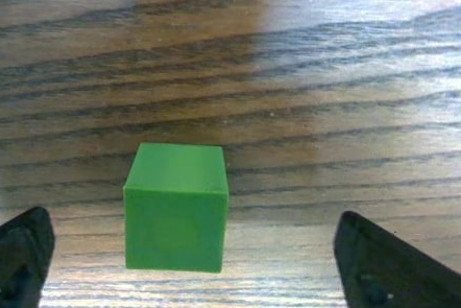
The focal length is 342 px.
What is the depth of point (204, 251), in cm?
8.9
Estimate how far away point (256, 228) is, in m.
0.12
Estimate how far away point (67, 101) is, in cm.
10.1
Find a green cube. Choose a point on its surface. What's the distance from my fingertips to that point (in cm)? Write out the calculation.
Where the fingertips would meet: pixel (195, 224), depth ≈ 9.8 cm
Green cube: pixel (176, 206), depth ≈ 8.4 cm
Forward = object depth - fingertip depth = 8.4 - 9.8 = -1.4 cm
Right of the fingertips ≈ -0.5 cm
Down from the fingertips ≈ -0.9 cm
Total distance = sqrt(forward^2 + right^2 + down^2) = sqrt((-1.4)^2 + (-0.5)^2 + (-0.9)^2) = 1.7 cm
